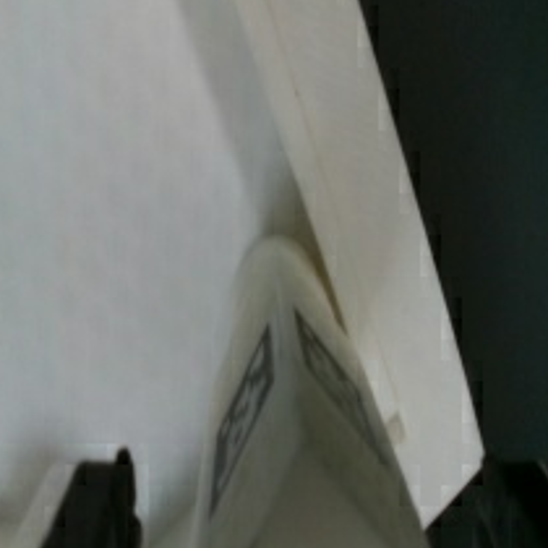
Please report the distance between the lens and the point at (306, 212). (in centimetres) No need to be exact.
Answer:
14 centimeters
i need the depth for the point at (478, 324)
(in centimetres) No need to be exact.
Answer:
15 centimeters
How far off is the point at (395, 74) from the point at (478, 324)? (in centimetres) No need to be exact.
Answer:
6 centimeters
The point at (531, 191) is how far from the camera? (in centimetres) No need to be exact.
Answer:
14 centimeters
Could you estimate how far the point at (189, 30) is from the camera? (in centimetres) No need to be exact.
Answer:
13 centimeters
So how far away from us is the point at (277, 249) in this picture? (in centimetres) No need to be exact.
Answer:
14 centimeters
From this vantage point, how far off is the point at (395, 74)? (in centimetres) No need to be exact.
Answer:
14 centimeters
Report the depth value at the point at (11, 416). (in centimetres) No need to be exact.
Answer:
14 centimeters
